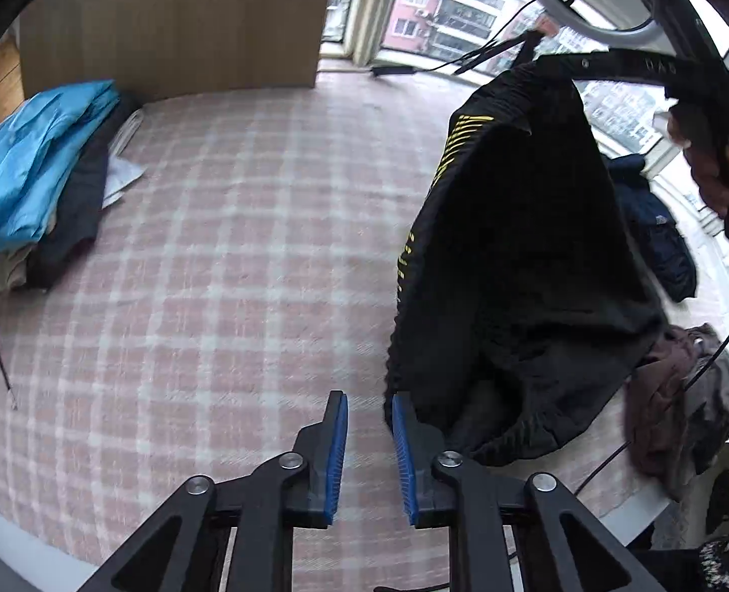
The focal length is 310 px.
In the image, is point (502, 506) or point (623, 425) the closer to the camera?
point (502, 506)

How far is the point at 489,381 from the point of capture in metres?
0.203

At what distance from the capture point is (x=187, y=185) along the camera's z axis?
0.781 feet

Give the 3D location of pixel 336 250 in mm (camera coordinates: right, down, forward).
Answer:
(-21, -35, 234)

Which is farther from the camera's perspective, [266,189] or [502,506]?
[266,189]

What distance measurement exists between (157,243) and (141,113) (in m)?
0.258

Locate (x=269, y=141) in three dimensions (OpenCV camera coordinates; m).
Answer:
(-0.097, -0.160, 0.279)

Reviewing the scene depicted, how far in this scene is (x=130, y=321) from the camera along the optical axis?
17.9 centimetres

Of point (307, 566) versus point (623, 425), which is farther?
point (623, 425)

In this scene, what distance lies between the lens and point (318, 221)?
243 mm

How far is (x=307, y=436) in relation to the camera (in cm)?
8.6

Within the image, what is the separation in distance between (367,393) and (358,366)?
0.018 m

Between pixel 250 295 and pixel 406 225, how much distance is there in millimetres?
140

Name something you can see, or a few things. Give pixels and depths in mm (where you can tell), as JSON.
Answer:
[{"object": "wooden board", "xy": [172, 32]}, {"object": "pink checked woven bedcover", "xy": [233, 260], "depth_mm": 215}, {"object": "hanging black garment", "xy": [519, 279]}]

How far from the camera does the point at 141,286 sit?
191 millimetres

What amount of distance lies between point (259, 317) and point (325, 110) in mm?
265

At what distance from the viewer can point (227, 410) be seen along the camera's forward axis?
170mm

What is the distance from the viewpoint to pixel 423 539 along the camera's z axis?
0.504ft
